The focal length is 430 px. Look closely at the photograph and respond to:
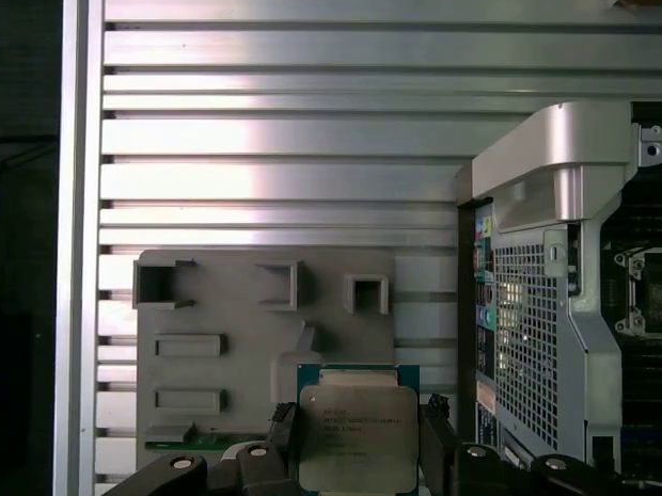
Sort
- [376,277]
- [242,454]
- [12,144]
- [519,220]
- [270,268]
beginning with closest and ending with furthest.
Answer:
1. [242,454]
2. [519,220]
3. [376,277]
4. [270,268]
5. [12,144]

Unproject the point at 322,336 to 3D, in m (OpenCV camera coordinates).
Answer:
(-0.007, 0.075, 0.357)

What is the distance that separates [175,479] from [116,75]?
38.0 cm

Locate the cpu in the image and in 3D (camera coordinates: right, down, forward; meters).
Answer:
(358,442), at (0.010, 0.069, 0.149)

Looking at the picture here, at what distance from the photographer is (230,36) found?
373mm

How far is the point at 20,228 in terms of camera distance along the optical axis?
3.984ft

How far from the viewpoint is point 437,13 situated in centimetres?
37.0

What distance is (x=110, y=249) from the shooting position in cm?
37.1

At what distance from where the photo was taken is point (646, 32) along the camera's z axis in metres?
0.370

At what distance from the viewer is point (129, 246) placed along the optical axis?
37.1cm

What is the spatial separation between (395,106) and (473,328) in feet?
0.656

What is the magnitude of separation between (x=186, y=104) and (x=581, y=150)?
0.311 meters

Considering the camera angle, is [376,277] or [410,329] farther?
[410,329]

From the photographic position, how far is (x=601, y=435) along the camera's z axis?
0.632 ft

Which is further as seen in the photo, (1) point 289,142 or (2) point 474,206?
(1) point 289,142

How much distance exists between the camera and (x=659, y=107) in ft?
0.647

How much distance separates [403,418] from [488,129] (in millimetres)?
294

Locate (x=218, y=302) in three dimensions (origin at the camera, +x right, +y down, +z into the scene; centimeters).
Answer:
(-9.5, 4.6, 35.8)
